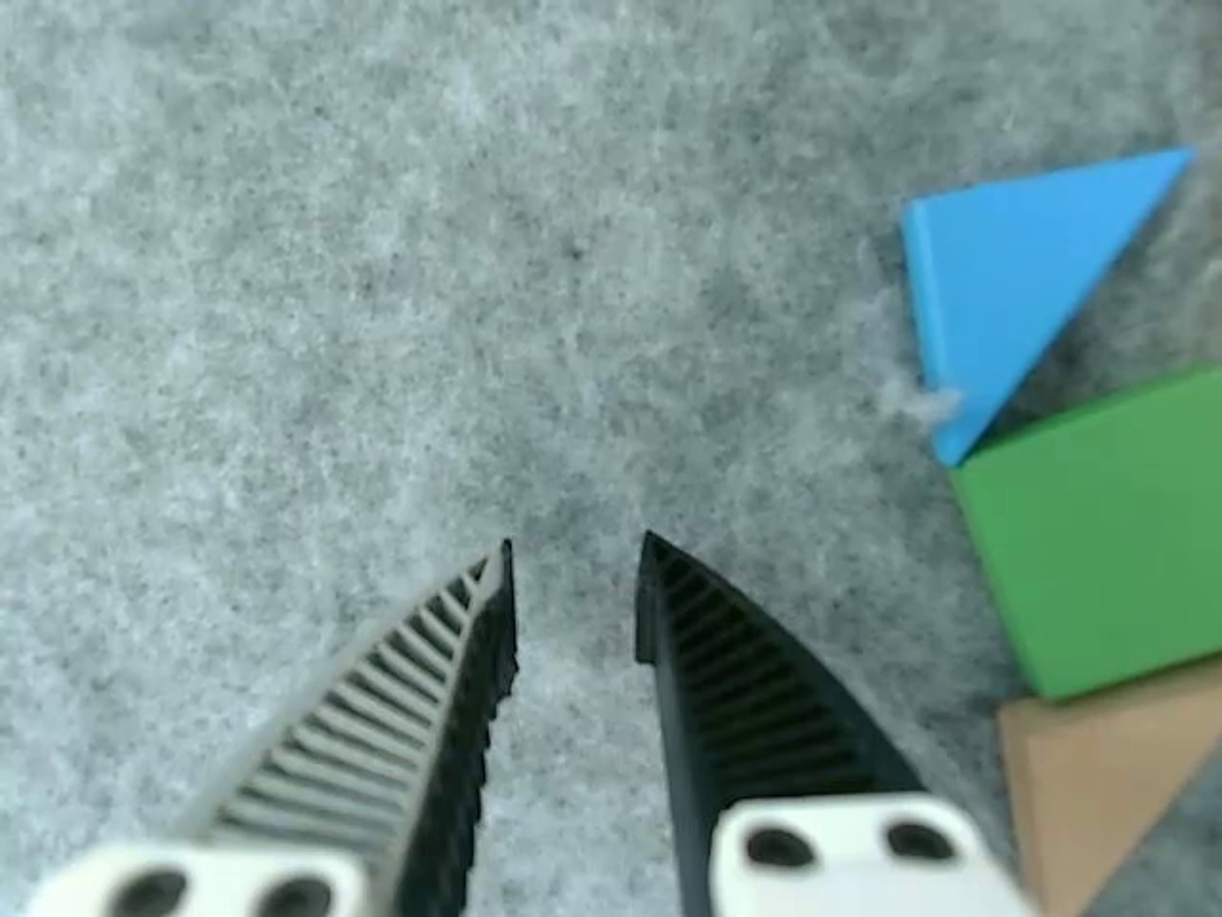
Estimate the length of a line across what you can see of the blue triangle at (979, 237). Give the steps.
Actual size: about 2.3 cm
Edge pixels: (928, 197), (1075, 312)
Size in pixels = sqrt((1075 - 928)^2 + (312 - 197)^2) = 187 px
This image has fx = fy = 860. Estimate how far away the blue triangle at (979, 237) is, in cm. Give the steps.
Distance = focal length * actual size / size in pixels = 860 * 2.3 / 187 = 10.6 cm
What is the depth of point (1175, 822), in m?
0.13
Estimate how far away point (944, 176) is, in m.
0.12
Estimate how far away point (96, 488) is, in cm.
13.3
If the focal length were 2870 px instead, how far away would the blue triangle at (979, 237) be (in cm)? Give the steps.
Distance = focal length * actual size / size in pixels = 2870 * 2.3 / 187 = 35.3 cm
